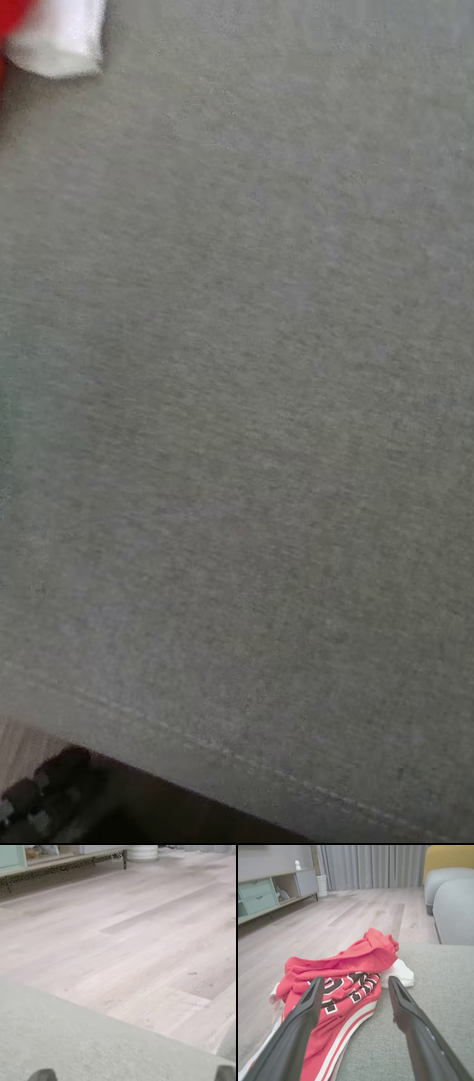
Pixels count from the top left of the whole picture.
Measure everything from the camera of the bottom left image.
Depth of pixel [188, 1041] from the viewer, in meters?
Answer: 1.010m.
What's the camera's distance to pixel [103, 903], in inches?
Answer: 90.8in or so.
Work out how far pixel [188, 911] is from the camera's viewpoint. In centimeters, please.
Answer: 211.6cm or so.
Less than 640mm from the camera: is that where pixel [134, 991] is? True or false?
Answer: false
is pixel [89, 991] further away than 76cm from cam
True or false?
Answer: true
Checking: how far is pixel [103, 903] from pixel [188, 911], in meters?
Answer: About 0.488m, straight-line.
